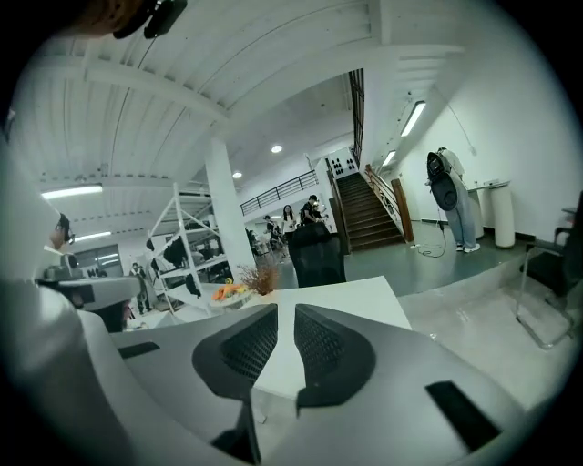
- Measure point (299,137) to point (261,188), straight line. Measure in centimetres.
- Looks like 345.0 cm.
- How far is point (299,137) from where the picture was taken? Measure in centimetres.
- 560.6 cm, roughly.
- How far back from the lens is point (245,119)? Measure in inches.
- About 53.6 in.
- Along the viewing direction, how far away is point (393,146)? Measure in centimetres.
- The camera is 313.9 cm from point (393,146).
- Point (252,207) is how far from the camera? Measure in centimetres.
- It's 797.3 cm away.
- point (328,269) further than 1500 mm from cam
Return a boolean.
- False
